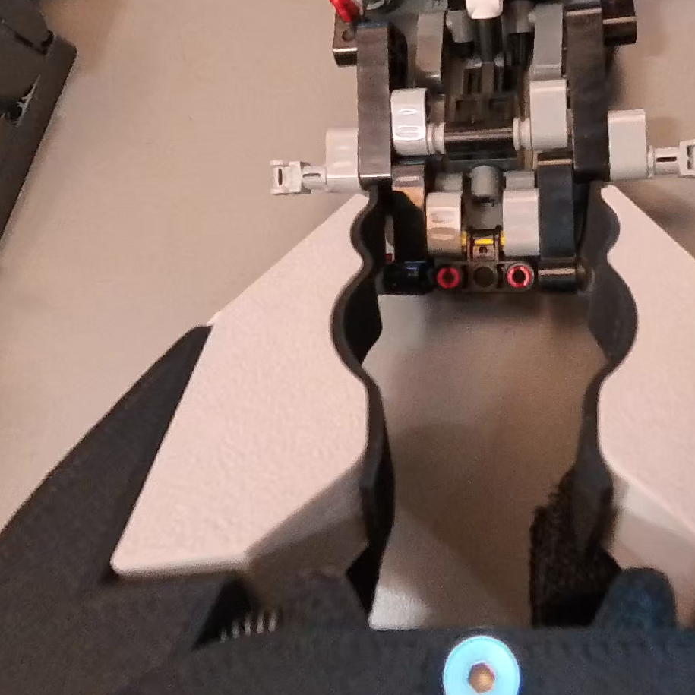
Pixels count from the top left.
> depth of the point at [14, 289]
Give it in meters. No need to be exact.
Around 0.20 meters
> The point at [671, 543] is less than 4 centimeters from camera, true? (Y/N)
N
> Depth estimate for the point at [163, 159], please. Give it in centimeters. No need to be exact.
Around 19 centimeters
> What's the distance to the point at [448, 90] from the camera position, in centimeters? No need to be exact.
Around 15 centimeters
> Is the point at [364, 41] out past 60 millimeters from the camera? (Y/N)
Y
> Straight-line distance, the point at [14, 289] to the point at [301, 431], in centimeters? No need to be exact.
Around 15 centimeters
